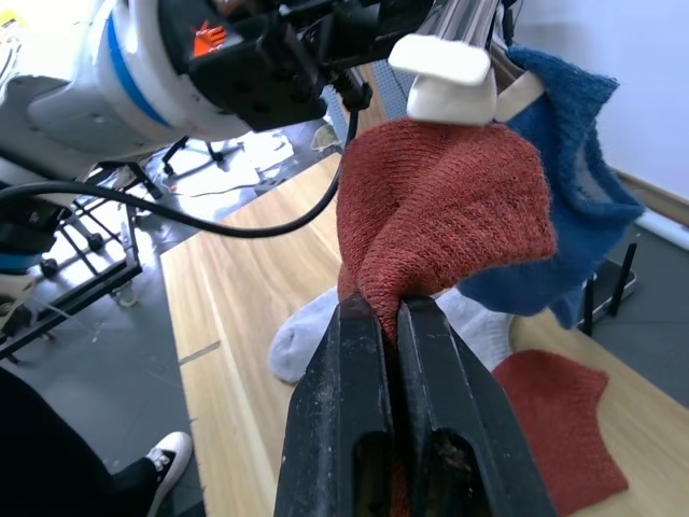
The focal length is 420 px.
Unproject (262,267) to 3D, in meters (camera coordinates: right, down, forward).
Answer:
(-0.089, 0.014, 0.456)

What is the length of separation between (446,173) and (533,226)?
2.2 centimetres

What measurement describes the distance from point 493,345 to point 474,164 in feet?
0.707

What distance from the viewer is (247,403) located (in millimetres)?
338

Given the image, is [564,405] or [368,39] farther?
[564,405]

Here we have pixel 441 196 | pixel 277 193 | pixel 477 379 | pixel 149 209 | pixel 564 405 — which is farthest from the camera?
pixel 277 193

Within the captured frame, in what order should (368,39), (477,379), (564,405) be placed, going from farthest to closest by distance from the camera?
(564,405) > (368,39) > (477,379)

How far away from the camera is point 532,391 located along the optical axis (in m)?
0.256

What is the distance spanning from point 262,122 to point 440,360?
114mm

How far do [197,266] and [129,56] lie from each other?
0.392 meters

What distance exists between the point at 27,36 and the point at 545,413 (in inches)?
12.20

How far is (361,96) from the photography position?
0.160m

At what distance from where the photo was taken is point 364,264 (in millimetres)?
95

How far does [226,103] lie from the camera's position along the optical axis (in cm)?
14.2

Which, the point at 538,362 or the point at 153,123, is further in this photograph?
the point at 538,362

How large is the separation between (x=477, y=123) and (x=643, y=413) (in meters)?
0.230

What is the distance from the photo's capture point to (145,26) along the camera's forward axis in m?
0.130

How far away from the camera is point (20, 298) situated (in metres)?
0.234

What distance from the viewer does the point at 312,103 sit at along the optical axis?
5.40 inches

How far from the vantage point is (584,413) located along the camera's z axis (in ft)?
0.795

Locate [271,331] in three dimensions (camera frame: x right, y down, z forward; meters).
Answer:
(-0.066, 0.070, 0.387)

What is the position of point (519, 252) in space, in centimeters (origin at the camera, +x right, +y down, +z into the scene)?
(3.8, -0.1, 9.0)
